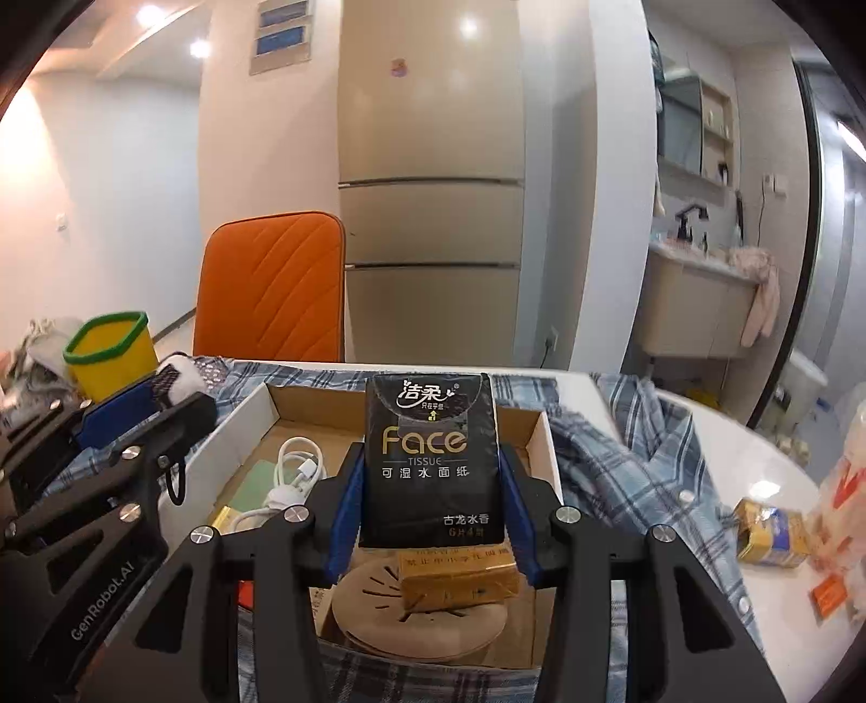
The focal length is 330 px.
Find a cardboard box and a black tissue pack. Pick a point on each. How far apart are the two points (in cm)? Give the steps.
Cardboard box: pixel (271, 416), depth ≈ 27.3 cm
Black tissue pack: pixel (431, 448), depth ≈ 10.8 cm
Gap in the image plane ≈ 14.5 cm
Depth gap = 27.3 - 10.8 = 16.5 cm
Straight-line distance = √(gap in the image plane² + depth gap²) = √(14.5² + 16.5²) = 22.0 cm
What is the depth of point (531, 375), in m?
0.376
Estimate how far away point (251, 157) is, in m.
1.136
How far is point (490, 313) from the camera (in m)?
0.975
